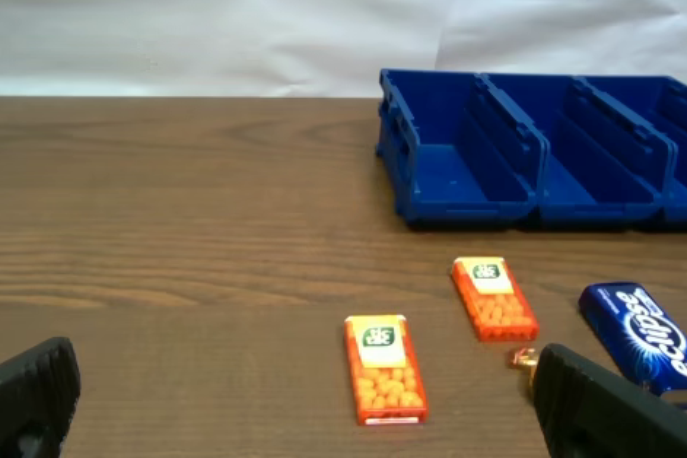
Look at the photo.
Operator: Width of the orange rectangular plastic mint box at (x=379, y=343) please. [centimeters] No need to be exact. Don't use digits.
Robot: four centimetres
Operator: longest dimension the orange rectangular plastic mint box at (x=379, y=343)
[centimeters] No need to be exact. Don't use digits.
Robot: six centimetres
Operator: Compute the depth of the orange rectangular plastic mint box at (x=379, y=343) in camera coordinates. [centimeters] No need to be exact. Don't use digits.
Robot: twenty-eight centimetres
